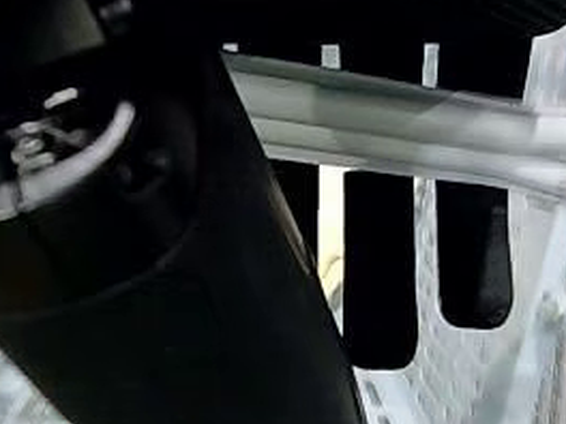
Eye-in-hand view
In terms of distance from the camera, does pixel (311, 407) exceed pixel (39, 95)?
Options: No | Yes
Yes
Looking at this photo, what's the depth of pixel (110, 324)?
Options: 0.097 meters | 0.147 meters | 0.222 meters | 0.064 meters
0.064 meters
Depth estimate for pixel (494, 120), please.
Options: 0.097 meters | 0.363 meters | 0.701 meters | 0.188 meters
0.097 meters
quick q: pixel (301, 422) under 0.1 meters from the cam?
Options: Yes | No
Yes
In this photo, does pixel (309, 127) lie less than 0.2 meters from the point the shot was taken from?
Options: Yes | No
Yes
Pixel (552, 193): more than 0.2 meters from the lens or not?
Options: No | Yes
No
